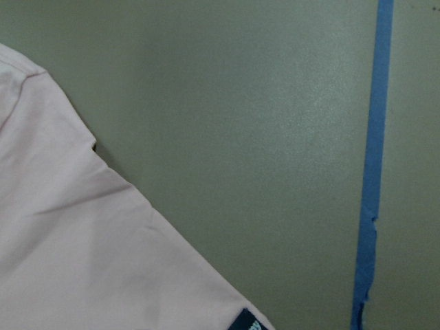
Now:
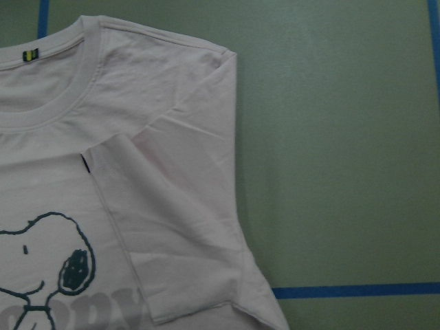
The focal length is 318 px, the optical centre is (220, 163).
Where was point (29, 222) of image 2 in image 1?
out of view
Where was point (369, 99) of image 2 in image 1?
[239, 193]
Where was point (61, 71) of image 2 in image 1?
out of view
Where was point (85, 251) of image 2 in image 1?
out of view
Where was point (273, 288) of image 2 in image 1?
out of view
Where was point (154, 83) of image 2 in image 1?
out of view
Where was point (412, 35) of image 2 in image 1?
[335, 106]
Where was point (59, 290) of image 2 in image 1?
out of view
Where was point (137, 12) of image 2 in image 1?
out of view
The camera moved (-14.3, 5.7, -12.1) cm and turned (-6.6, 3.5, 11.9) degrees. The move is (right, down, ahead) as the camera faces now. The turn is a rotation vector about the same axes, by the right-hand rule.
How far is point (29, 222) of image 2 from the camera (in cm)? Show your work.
Match in image 1: out of view, so can't triangulate
Depth ≈ 30.1 cm
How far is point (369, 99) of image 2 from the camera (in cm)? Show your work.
Match in image 1: (239, 193)
Lens distortion: small
With the camera's turn undone = (239, 193) rotated by (6.6, -3.5, -11.9) degrees = (222, 154)
Parallax in x = 222 − 369 = -147 px
Pixels from centre = 222 − 220 = 2 px
Depth = (focal length × move right − pixels from centre × move ahead) / parallax = (318 × (-14.3) − 2 × (-12.1)) / (-147) = (-4547.4 − (-24.2)) / (-147) = -4523.2 / (-147) = 30.8 cm
